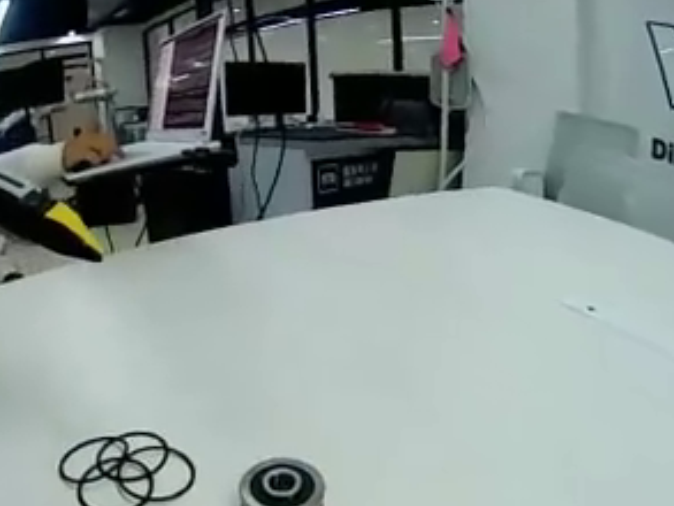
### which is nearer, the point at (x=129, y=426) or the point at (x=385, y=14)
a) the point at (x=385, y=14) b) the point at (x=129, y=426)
b

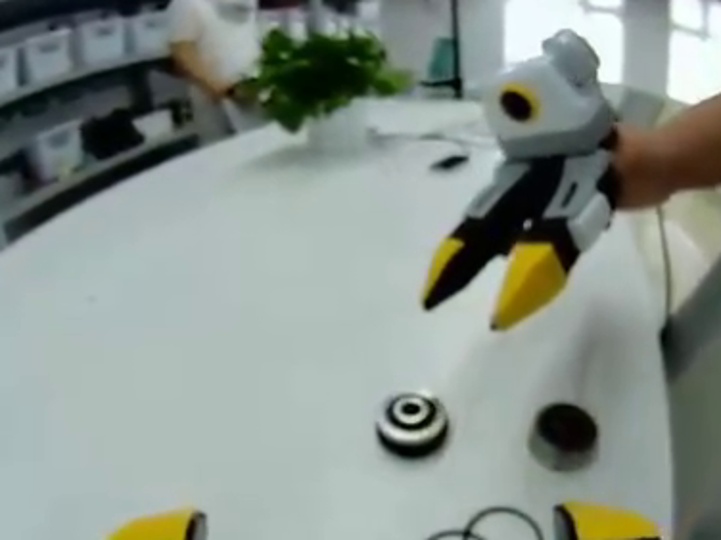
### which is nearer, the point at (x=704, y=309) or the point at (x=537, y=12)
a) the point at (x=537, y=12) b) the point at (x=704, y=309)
b

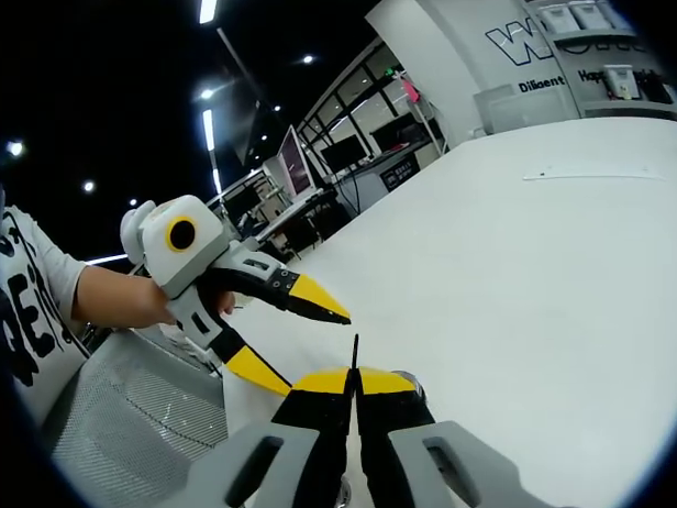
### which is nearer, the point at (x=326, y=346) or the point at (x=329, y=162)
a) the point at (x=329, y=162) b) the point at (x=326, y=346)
b

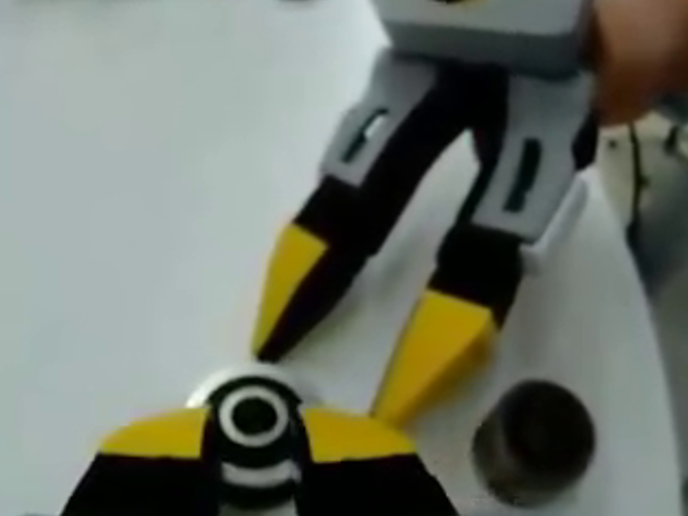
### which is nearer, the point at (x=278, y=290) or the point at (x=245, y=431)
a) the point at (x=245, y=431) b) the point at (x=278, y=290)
a

